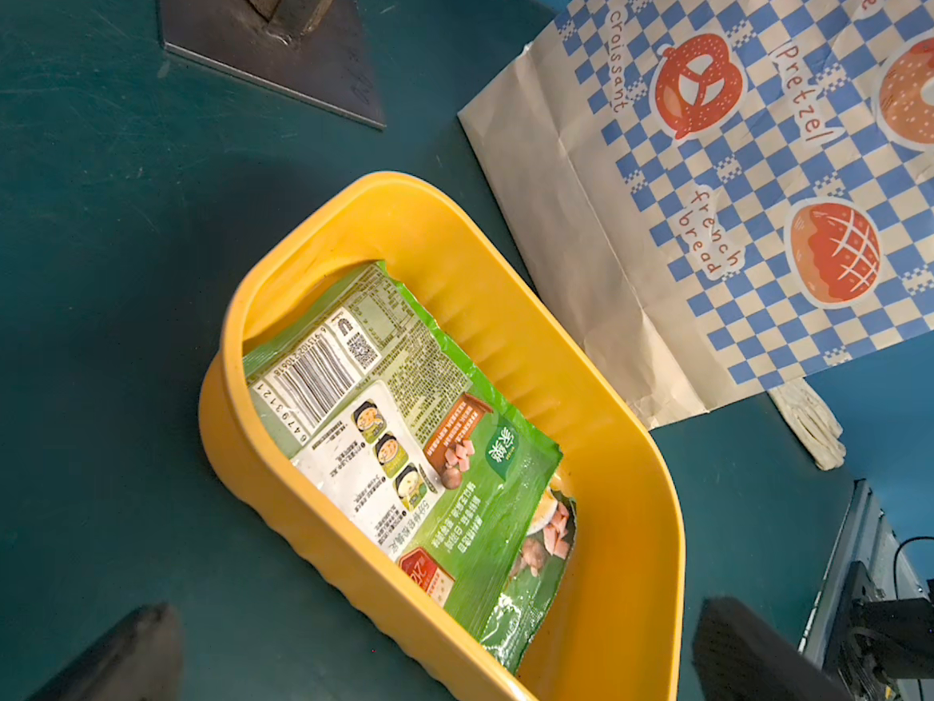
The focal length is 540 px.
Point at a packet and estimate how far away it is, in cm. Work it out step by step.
Position in the image: (380, 408)
Edges: (296, 320), (556, 591)
Size in pixels = sqrt((556 - 296)^2 + (591 - 320)^2) = 376 px
True size: about 17.7 cm
Depth = focal length * true size / size in pixels = 540 * 17.7 / 376 = 25.4 cm
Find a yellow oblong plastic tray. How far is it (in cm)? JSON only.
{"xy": [593, 691], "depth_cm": 24.2}
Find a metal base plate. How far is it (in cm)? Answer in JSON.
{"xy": [316, 69], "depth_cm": 32.4}
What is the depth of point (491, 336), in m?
0.285
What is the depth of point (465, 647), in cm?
17.1
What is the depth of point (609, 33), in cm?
33.6
